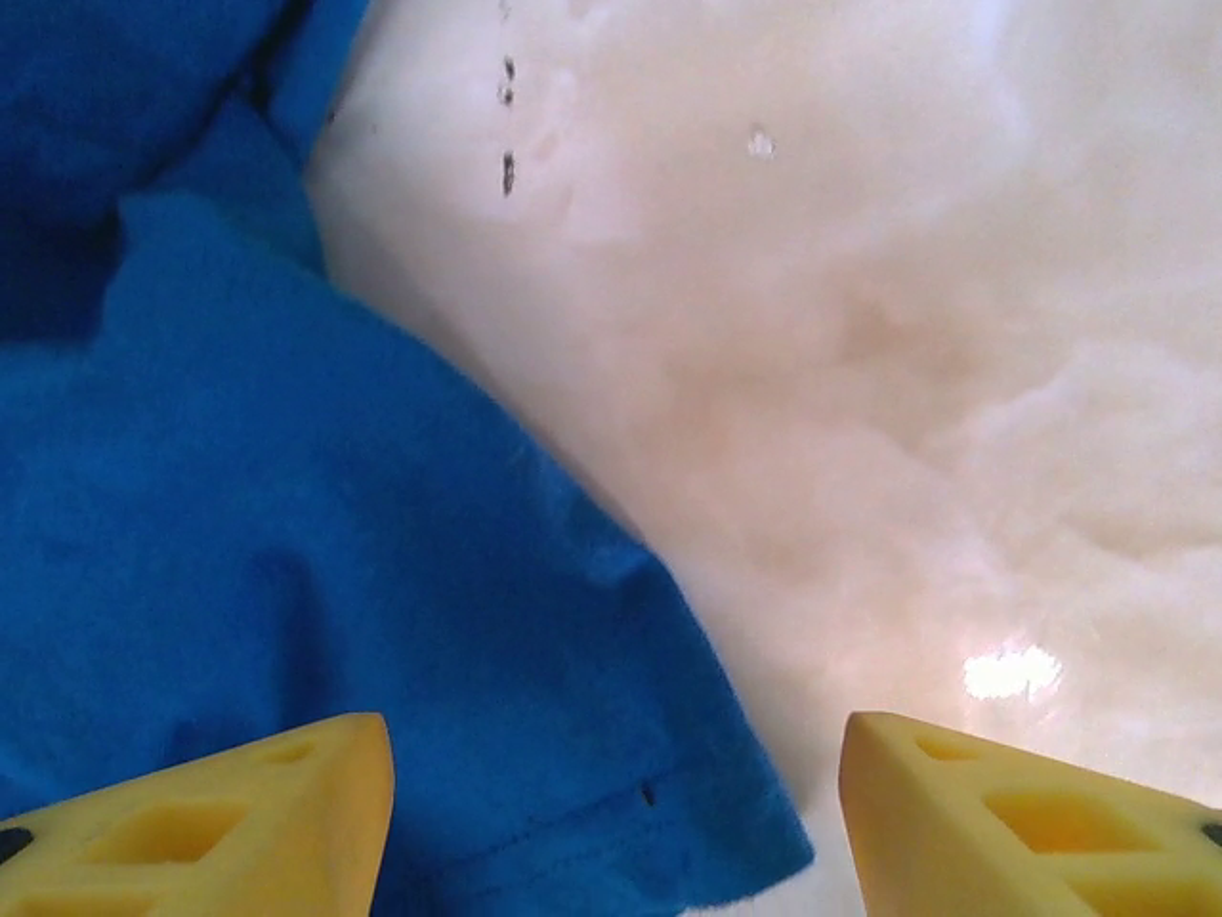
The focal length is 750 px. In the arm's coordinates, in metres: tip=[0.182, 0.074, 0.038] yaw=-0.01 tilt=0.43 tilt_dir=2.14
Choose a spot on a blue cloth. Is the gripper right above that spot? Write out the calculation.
Blue cloth: at (273, 524)
Where the gripper would land: (654, 676)
Error right in the image ~ -0.059 m
Error up in the image ~ 0.023 m
Image right, in the arm's axes = (cos(yaw), sin(yaw)) = (cos(-0.01), sin(-0.01)) = (1.000, -0.010)
Image up, in the arm's axes = (-sin(yaw), cos(yaw)) = (0.010, 1.000)
Move = error right * image right + error up * image up = -0.059 * (1.000, -0.010) + 0.023 * (0.010, 1.000) = (-0.059, 0.024) m
Target = tip + move = (0.182, 0.074) + (-0.059, 0.024) = (0.123, 0.098) m
Distance to move = sqrt((-0.059)**2 + 0.024**2) = 0.064 m
Lined up (within 0.02 m)? 0.064 >= 0.02, so no
